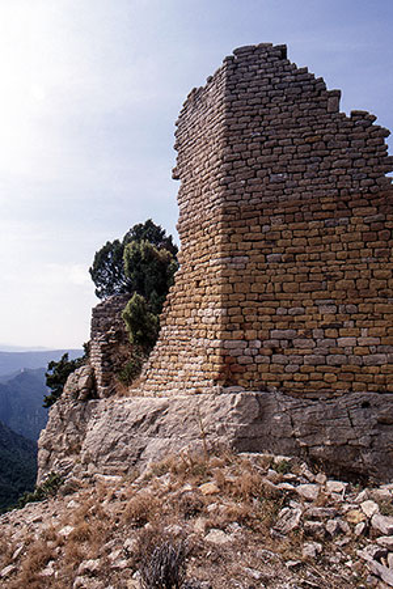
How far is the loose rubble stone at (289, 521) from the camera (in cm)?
389.1
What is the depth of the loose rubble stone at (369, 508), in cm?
398.6
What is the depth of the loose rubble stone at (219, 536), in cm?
376.8
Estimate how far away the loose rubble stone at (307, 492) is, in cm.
436.7
